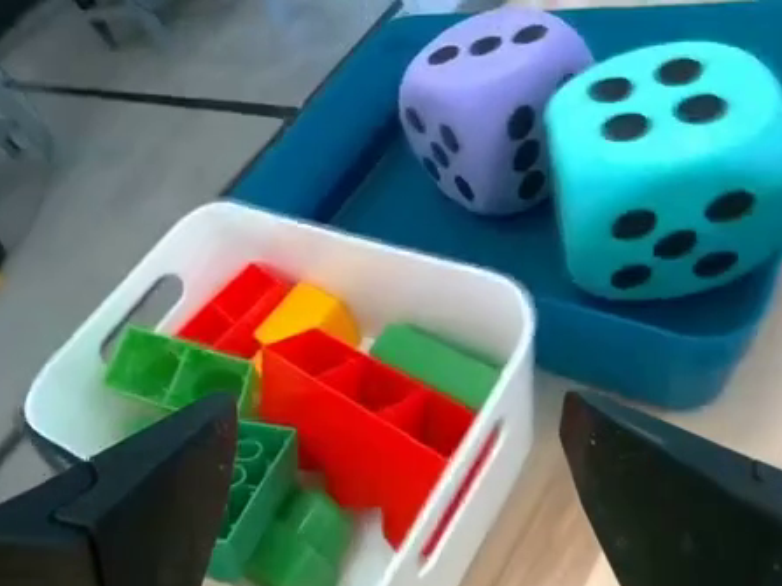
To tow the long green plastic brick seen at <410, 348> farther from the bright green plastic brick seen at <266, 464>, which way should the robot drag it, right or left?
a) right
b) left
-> a
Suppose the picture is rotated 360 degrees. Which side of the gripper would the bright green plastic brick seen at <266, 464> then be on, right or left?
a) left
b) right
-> a
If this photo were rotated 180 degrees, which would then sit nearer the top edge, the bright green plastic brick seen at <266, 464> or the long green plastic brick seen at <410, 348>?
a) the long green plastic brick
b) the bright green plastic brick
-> b
